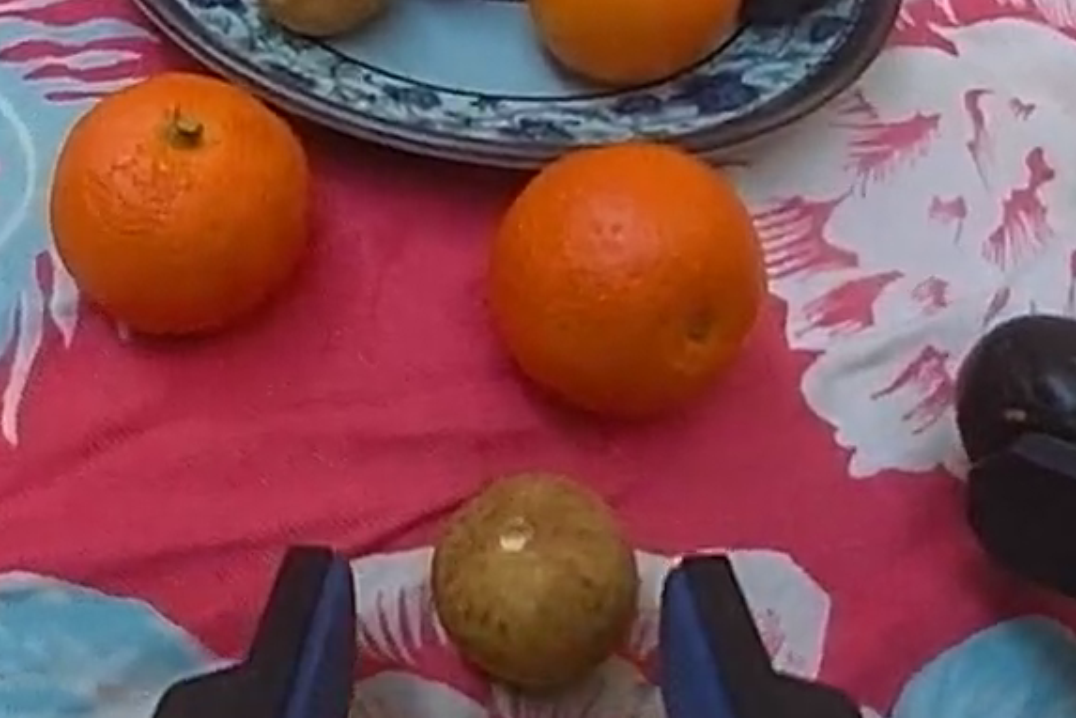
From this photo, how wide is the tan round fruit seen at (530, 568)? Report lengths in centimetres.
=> 2.2 cm
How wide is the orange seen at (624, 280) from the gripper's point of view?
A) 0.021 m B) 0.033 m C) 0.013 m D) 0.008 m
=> B
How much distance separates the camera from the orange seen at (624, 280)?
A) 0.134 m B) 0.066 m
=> A
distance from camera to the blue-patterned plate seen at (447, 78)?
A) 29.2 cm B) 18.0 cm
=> B
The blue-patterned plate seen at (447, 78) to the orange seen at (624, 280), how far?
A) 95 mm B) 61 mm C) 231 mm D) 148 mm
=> B
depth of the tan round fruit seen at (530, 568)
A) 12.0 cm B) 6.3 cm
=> A
